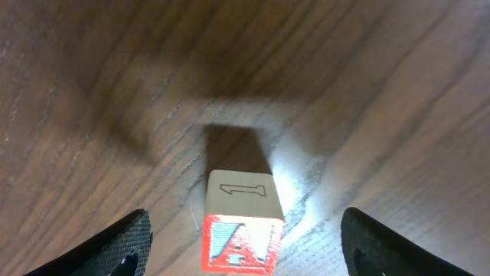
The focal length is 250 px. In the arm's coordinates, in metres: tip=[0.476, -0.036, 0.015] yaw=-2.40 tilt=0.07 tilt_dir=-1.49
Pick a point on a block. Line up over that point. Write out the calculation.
Block: at (243, 219)
Where the gripper would land: (242, 228)
Gap right in the picture: about 0.000 m
Gap up in the picture: about 0.008 m
Picture right, in the arm's axes = (cos(yaw), sin(yaw)) = (cos(-2.40), sin(-2.40)) = (-0.737, -0.675)
Picture up, in the arm's axes = (-sin(yaw), cos(yaw)) = (0.675, -0.737)
Move = gap right * picture right + gap up * picture up = 0.000 * (-0.737, -0.675) + 0.008 * (0.675, -0.737) = (0.005, -0.006) m
Goal = tip + move = (0.476, -0.036) + (0.005, -0.006) = (0.481, -0.042) m
Distance to move = sqrt(0.005^2 + (-0.006)^2) = 0.008 m
Lined up already (within 0.02 m)? 0.008 < 0.02, so yes
